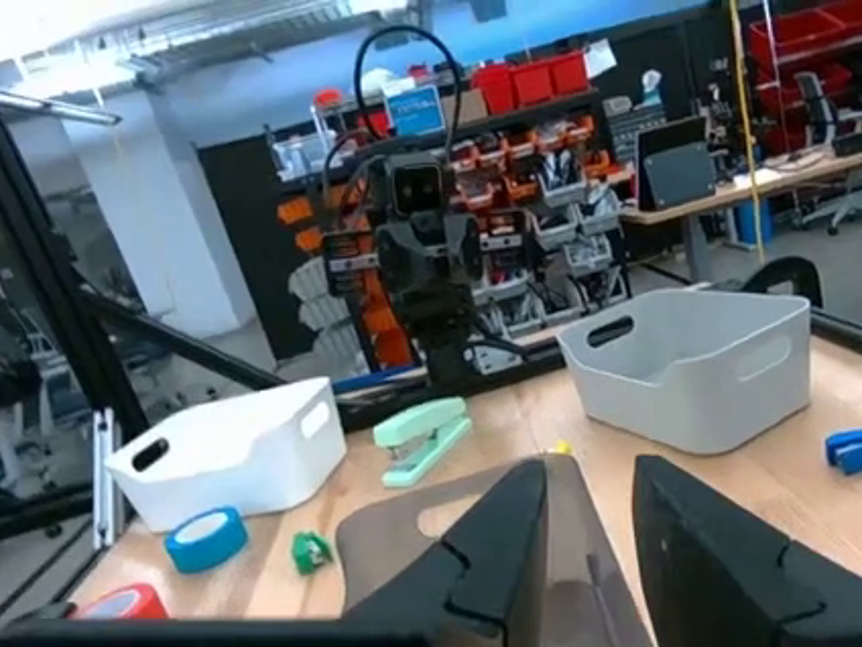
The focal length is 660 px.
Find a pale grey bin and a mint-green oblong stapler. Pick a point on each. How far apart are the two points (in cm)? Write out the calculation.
Pale grey bin: at (694, 383), depth ≈ 46.8 cm
Mint-green oblong stapler: at (423, 430), depth ≈ 60.4 cm
Offset in the image plane ≈ 21.7 cm
Depth offset = 60.4 - 46.8 = 13.6 cm
Distance = √(offset in the image plane² + depth offset²) = √(21.7² + 13.6²) = 25.6 cm
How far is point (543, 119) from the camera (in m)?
2.34
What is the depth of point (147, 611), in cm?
45.7
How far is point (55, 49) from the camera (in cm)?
406.2
